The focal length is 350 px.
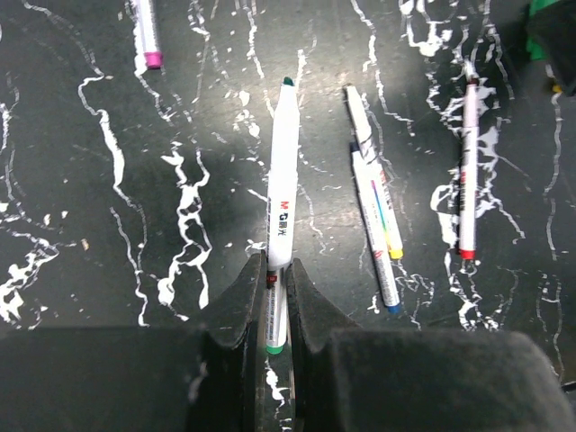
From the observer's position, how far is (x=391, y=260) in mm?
273

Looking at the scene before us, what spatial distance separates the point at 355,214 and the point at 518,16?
0.178m

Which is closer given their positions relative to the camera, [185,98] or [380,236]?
[185,98]

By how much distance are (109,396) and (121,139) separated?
227mm

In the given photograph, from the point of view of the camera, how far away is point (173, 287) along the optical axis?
255 mm

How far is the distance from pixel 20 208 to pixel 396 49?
0.893 feet

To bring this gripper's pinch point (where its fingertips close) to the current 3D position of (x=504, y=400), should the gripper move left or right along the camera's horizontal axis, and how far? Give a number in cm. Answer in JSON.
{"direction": "right", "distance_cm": 2.1}

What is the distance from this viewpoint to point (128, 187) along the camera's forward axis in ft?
0.773

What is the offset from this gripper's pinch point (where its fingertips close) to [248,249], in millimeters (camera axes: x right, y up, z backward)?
(-22, -4, -107)

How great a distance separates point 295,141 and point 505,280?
0.872 ft

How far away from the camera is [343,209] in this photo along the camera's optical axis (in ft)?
0.848

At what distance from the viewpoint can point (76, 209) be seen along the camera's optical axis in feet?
0.768

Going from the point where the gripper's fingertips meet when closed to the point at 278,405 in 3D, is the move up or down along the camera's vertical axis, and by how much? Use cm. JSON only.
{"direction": "down", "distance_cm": 12.7}

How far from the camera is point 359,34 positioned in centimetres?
23.3

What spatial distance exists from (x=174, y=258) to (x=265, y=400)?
0.138 m

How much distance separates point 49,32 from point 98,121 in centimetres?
5.6

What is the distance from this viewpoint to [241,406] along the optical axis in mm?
61

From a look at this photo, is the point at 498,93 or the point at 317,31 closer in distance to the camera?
the point at 317,31

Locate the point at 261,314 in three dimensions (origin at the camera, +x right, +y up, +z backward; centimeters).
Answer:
(-0.5, -2.3, -8.5)

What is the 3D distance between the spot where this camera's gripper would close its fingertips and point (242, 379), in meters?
0.097

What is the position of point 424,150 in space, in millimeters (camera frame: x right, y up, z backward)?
(104, 49, -257)

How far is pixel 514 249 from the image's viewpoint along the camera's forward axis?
0.936 ft

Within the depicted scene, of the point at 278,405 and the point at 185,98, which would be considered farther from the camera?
the point at 278,405

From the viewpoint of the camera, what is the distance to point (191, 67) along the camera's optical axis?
0.224 m

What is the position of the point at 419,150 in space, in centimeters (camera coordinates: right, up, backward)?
(10.1, 4.9, -25.6)
